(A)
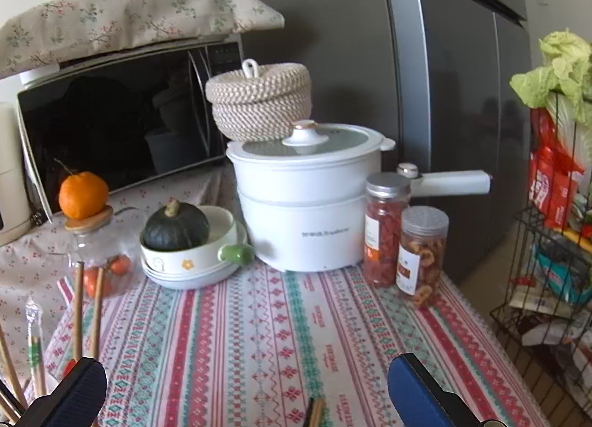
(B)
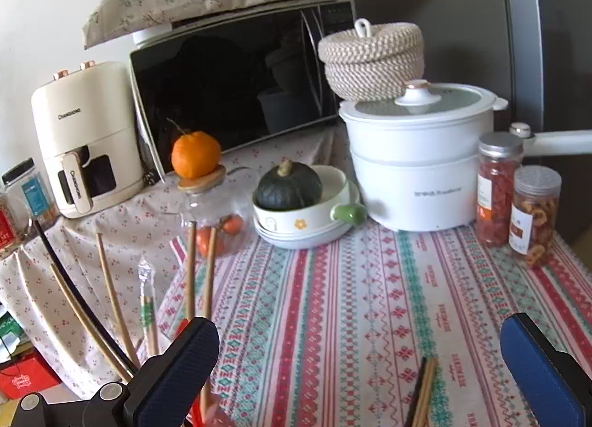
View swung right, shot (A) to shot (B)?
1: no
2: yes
1: no
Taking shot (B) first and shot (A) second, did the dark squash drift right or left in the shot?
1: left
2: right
1: left
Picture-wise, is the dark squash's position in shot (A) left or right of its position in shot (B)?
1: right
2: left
2: left
